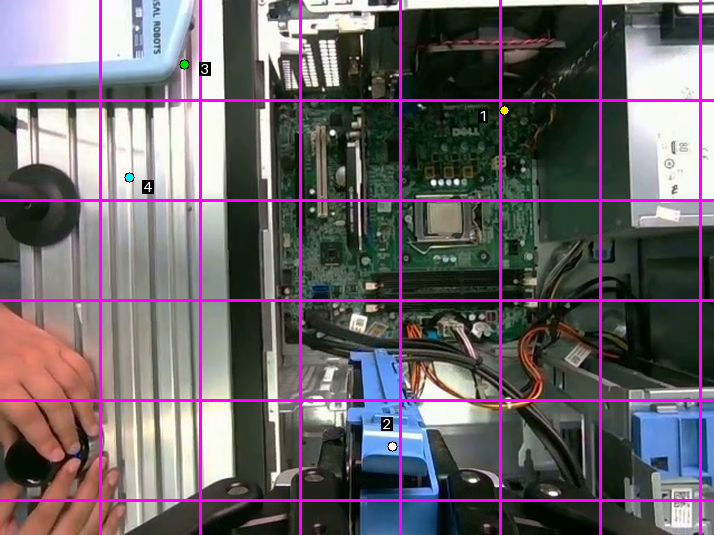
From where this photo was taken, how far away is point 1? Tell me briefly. The z-distance from the camera to point 1 is 423 mm.
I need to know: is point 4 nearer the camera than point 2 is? No
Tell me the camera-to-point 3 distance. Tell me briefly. Point 3 appears at a camera distance of 442 mm.
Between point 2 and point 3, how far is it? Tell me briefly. The distance separating point 3 and point 2 is roughly 453 mm.
